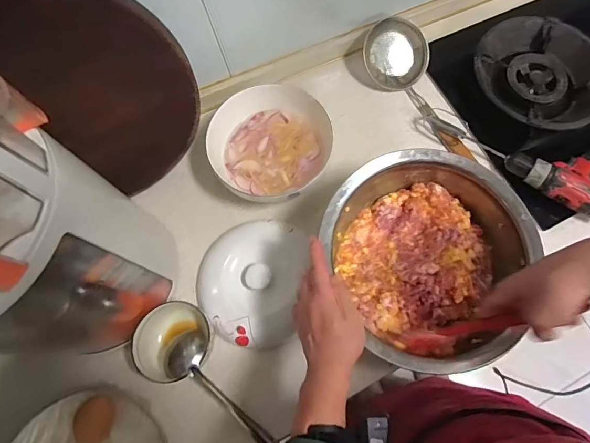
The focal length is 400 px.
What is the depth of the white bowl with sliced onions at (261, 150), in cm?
68.2
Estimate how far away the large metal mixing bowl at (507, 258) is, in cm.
54.9
